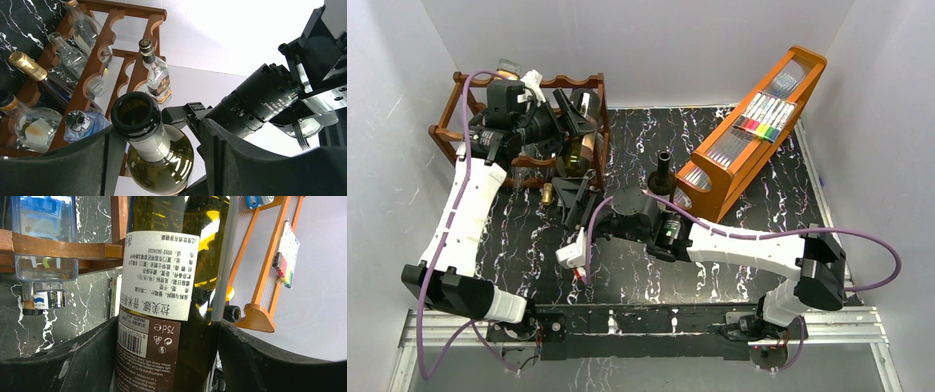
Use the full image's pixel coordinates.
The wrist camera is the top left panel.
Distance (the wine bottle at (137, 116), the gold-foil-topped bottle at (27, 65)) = 34.3 centimetres
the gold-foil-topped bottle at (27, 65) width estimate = 3.1 centimetres
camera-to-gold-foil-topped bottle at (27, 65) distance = 33.5 centimetres
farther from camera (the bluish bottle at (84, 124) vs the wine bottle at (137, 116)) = the bluish bottle
